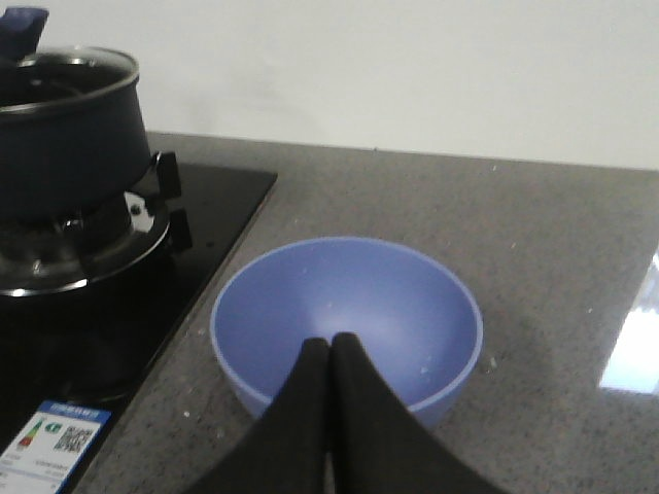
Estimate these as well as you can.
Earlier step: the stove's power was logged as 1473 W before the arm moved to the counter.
Estimate how far from the lens the point at (x=373, y=464) is. Give it in cm. Digits only. 6.7
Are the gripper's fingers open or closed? Closed, or nearly so
What's the range from the camera to the point at (x=341, y=217) in cm? Digits only. 50.8
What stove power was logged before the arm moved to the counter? The logged stove power was 1473 W.
In this image, which is closer: the point at (x=135, y=297) or the point at (x=424, y=74)? point at (x=135, y=297)
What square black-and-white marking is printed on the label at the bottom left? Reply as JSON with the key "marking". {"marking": "QR code"}
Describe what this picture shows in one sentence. A blue bowl sits on a speckled counter beside a black stove with a dark pot on it, with the dark gripper fingers in front.
Which of the point at (x=410, y=106) and the light blue bowl at pixel (x=347, y=320) is at the greater distance from the camera? point at (x=410, y=106)
